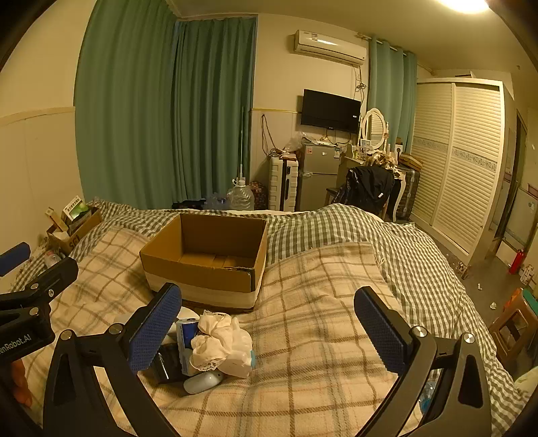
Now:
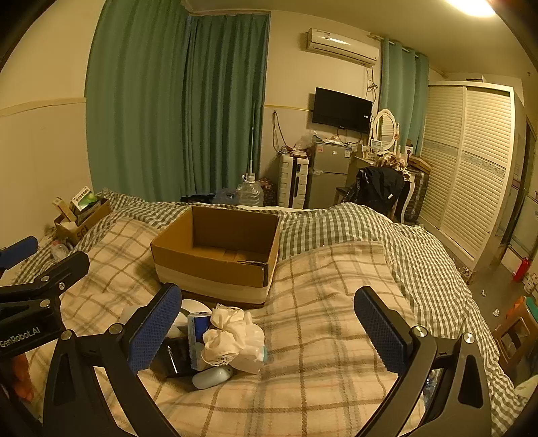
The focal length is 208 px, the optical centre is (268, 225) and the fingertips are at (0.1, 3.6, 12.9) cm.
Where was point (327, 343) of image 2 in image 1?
[315, 346]
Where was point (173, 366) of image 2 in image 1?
[165, 372]
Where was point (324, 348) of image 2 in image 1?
[312, 351]
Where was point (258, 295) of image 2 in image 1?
[247, 300]
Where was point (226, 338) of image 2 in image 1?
[212, 343]
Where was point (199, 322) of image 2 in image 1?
[187, 329]
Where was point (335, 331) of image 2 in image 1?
[323, 334]
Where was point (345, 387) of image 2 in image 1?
[334, 389]
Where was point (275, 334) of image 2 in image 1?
[264, 338]
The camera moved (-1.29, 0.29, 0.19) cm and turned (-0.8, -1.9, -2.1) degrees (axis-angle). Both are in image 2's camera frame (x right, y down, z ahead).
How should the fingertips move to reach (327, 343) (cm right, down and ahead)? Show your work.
Match in image 1: (315, 346)
Lens distortion: too large to triangulate
Depth by eye ≈ 22.0 cm
Right of the camera ≈ 7.3 cm
Down from the camera ≈ 14.5 cm
From the fingertips = (right, down, depth) - fingertips = (7.3, 14.5, 22.0) - (0.1, 3.6, 12.9) = (7.2, 10.9, 9.1) cm
Between the fingers? no
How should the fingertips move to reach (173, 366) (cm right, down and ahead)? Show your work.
Match in image 1: (165, 372)
Lens distortion: too large to triangulate
Depth by eye ≈ 19.5 cm
Right of the camera ≈ -11.9 cm
Down from the camera ≈ 17.5 cm
From the fingertips = (right, down, depth) - fingertips = (-11.9, 17.5, 19.5) - (0.1, 3.6, 12.9) = (-12.0, 13.9, 6.6) cm
Between the fingers? no
